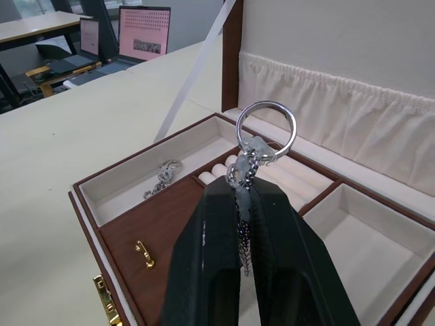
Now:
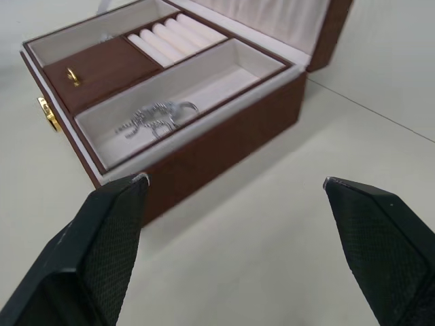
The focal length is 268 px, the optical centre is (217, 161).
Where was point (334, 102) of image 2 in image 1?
out of view
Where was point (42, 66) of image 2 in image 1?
[98, 224]
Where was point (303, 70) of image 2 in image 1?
out of view
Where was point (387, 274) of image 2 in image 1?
on the gripper
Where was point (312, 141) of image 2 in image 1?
out of view
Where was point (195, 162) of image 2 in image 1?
out of view
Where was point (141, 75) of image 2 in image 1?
hidden
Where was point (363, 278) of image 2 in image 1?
on the gripper
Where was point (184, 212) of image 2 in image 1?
out of view
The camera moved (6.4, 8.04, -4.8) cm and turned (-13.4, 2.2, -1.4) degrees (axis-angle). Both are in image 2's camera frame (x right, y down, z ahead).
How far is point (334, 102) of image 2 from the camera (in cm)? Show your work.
Same point in image 1: out of view, so can't triangulate
Depth by eye: about 26.8 cm
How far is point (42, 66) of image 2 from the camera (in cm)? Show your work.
Same point in image 1: (98, 224)
Lens distortion: small
With the camera's turn undone = (98, 224) rotated by (13.4, -2.2, 1.4) degrees = (88, 158)
Shift in y = 158 - 66 = 92 px
Pixels from centre = 158 - 161 = -3 px
Depth = (focal length * move down - pixels from centre * move ahead) / shift = (268 * 8.04 - (-3) * (-4.8)) / 92 = (2154.72 - 14.4) / 92 = 2140.32 / 92 = 23.3 cm
